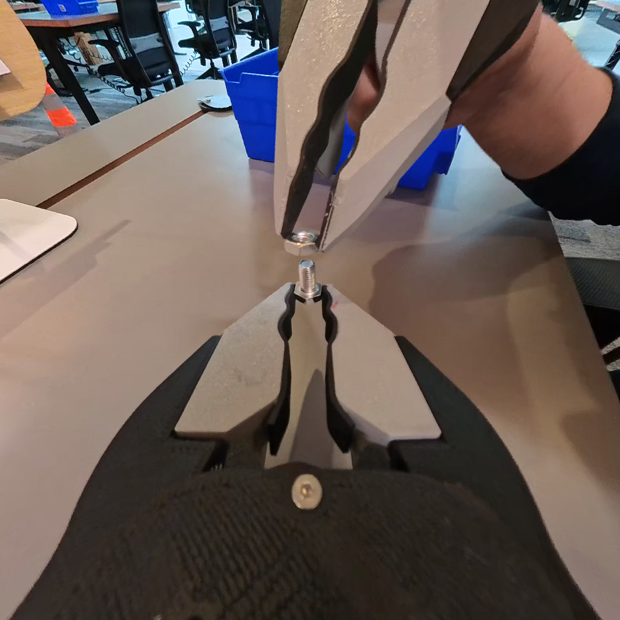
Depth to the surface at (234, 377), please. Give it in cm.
~7.8 centimetres

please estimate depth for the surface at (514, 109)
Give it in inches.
~7.5 inches

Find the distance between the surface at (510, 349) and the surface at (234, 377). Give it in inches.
~8.3 inches

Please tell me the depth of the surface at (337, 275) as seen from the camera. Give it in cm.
~24.6 centimetres

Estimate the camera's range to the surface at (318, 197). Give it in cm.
~33.1 centimetres

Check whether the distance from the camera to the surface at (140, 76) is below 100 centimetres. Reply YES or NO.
NO

